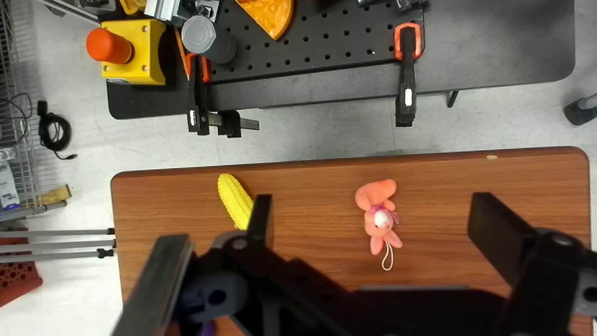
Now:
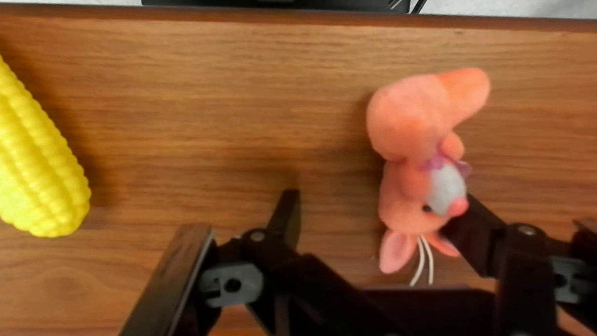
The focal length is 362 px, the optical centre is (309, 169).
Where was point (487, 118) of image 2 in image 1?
[400, 193]
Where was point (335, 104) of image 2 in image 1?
[343, 191]
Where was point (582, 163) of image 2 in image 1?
[442, 208]
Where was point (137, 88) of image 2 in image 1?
[278, 190]
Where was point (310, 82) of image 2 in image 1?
[333, 185]
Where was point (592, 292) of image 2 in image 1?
on the gripper
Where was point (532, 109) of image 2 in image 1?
[416, 189]
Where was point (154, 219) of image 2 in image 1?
[283, 234]
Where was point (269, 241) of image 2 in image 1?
on the gripper
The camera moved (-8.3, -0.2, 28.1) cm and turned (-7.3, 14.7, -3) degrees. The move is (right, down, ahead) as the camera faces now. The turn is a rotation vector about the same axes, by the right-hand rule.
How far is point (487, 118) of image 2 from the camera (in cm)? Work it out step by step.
In image 1: (400, 193)
Lens distortion: small
Without the rotation = (400, 193) rotated by (7.3, -14.7, 3) degrees = (305, 149)
Parallax in x = 305 - 487 = -182 px
Pixels from centre = 305 - 309 = -4 px
Depth = (focal length × move right - pixels from centre × move ahead) / parallax = (362 × (-8.3) - (-4) × 28.1) / (-182) = (-3004.6 - (-112.4)) / (-182) = -2892.2 / (-182) = 15.9 cm
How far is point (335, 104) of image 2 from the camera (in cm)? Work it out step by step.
In image 1: (343, 191)
Lens distortion: small
Without the rotation = (343, 191) rotated by (7.3, -14.7, 3) degrees = (249, 144)
Parallax in x = 249 - 335 = -86 px
Pixels from centre = 249 - 309 = -60 px
Depth = (focal length × move right - pixels from centre × move ahead) / parallax = (362 × (-8.3) - (-60) × 28.1) / (-86) = (-3004.6 - (-1686)) / (-86) = -1318.6 / (-86) = 15.3 cm
